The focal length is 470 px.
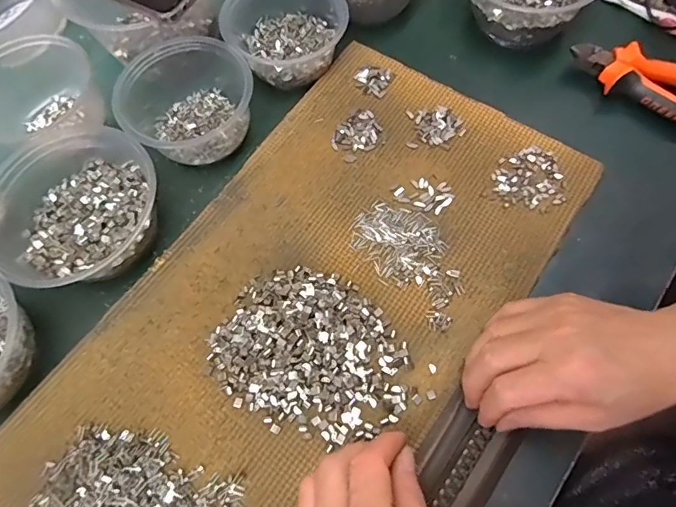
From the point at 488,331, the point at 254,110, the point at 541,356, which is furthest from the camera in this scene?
the point at 254,110

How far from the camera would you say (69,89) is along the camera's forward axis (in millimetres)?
477

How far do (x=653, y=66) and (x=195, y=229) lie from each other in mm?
439

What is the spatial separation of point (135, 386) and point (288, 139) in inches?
9.54

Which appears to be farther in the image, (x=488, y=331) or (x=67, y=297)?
(x=67, y=297)

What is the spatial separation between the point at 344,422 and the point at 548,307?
159 mm

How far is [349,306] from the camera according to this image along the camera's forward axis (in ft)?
1.181

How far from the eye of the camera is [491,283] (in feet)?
1.200

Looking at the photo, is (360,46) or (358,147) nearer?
(358,147)

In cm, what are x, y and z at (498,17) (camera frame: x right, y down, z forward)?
(15.6, -22.7, 44.4)

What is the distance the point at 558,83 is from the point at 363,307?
0.314 meters

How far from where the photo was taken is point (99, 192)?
400mm

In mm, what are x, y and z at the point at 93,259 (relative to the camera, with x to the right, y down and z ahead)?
(-191, 4, 375)

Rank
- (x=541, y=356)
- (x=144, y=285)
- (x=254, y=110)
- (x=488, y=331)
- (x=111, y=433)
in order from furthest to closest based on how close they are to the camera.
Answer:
(x=254, y=110)
(x=144, y=285)
(x=111, y=433)
(x=488, y=331)
(x=541, y=356)

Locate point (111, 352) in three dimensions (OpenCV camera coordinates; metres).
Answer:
(-0.174, 0.077, 0.371)

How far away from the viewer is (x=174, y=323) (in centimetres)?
37.7

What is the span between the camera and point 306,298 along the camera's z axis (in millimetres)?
361

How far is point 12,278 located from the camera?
0.344 metres

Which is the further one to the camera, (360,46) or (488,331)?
(360,46)

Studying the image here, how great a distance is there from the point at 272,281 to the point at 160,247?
0.111 meters

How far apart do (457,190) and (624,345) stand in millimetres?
184

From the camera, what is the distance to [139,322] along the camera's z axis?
377mm

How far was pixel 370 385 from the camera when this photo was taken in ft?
1.114
